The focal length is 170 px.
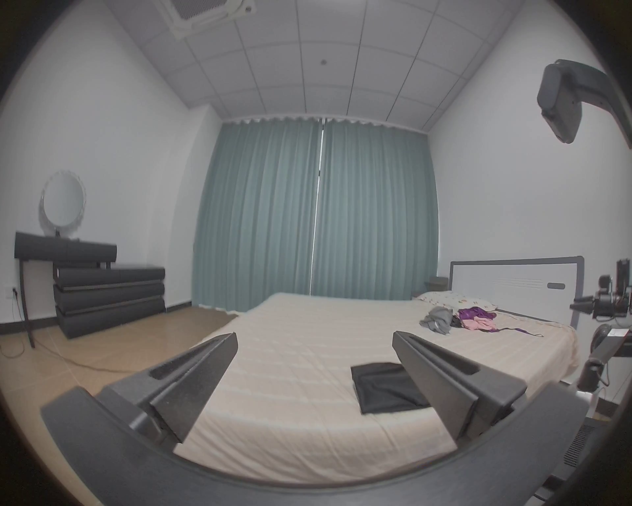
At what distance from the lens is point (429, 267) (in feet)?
6.593

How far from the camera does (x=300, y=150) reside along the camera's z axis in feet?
6.925

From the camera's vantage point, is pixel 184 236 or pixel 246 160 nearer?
pixel 184 236

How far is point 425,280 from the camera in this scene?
200.3 cm

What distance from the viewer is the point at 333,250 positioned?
2022mm

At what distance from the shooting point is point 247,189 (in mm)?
2074

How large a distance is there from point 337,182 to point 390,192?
71.9cm

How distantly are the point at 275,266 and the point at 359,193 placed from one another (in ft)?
4.531

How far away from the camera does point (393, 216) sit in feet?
6.689

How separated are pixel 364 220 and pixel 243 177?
168.6 cm

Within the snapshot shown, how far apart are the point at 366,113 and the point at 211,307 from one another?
135.29 inches

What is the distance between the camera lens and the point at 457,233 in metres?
1.649

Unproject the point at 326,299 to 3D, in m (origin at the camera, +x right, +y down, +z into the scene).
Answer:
(0.104, 0.434, 1.561)

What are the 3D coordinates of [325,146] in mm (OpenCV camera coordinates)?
(140, -1465, 2115)

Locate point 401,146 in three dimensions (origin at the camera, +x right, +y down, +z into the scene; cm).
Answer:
(127.8, -158.6, 211.2)

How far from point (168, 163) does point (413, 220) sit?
3.316 metres

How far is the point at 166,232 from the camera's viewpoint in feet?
5.238

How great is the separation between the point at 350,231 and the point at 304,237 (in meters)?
0.560

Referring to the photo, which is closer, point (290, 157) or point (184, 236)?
point (184, 236)

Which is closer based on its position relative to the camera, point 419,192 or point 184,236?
point 184,236

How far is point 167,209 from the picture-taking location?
1.611 meters
